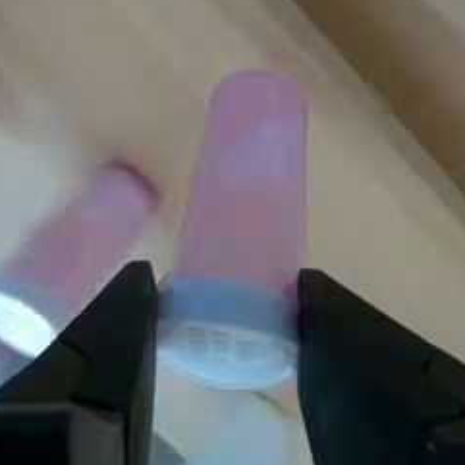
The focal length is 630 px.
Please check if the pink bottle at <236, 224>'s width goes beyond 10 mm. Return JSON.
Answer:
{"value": true}
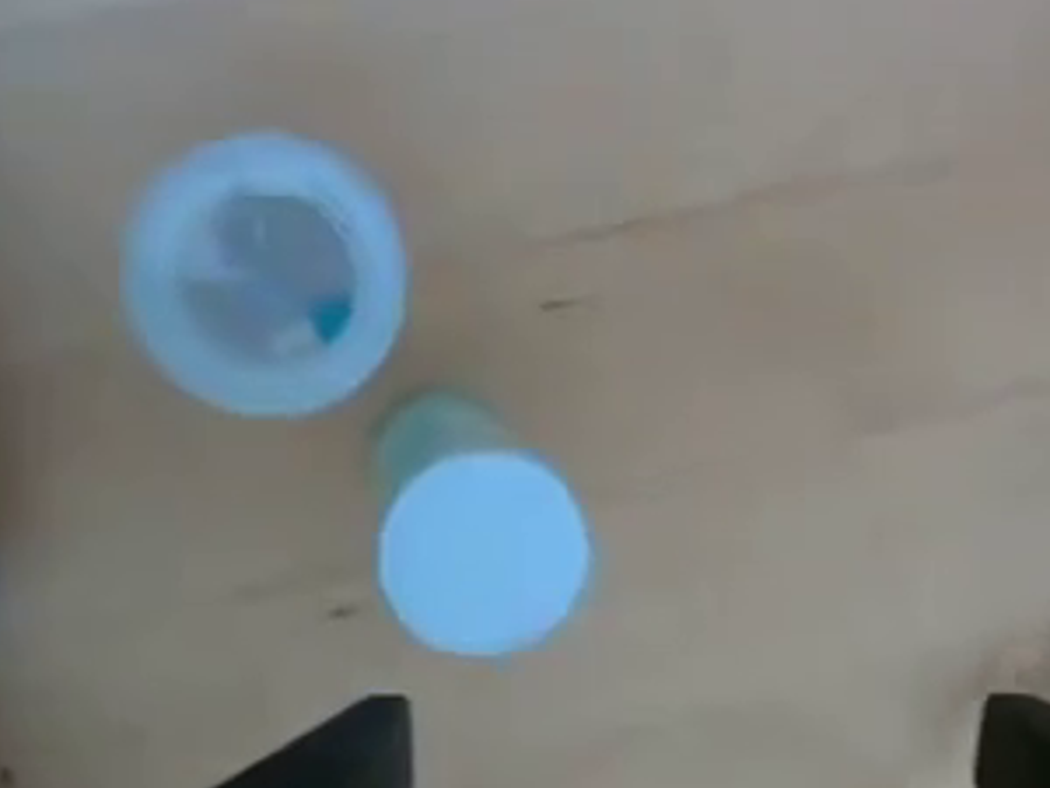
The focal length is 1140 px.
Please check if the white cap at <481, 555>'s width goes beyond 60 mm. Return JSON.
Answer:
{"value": false}
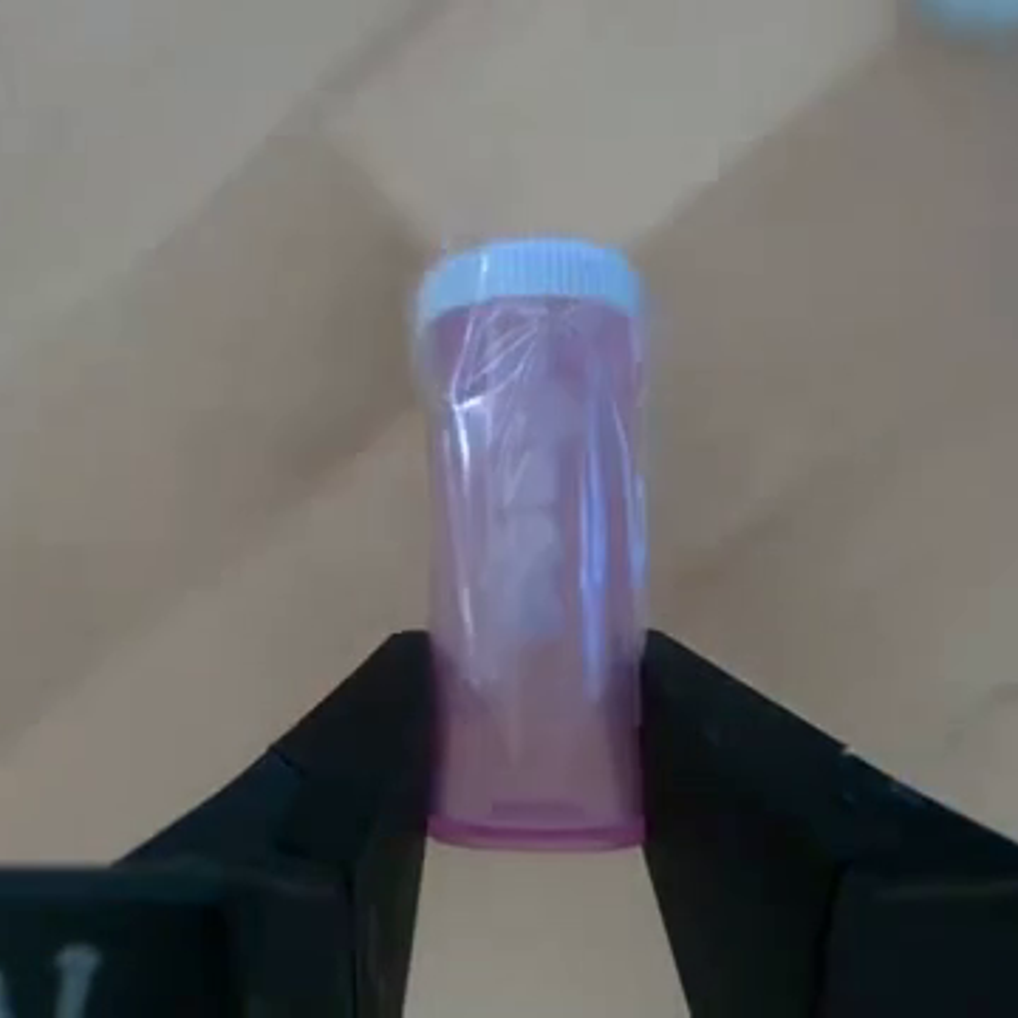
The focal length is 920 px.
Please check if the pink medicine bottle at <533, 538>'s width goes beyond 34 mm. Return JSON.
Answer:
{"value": false}
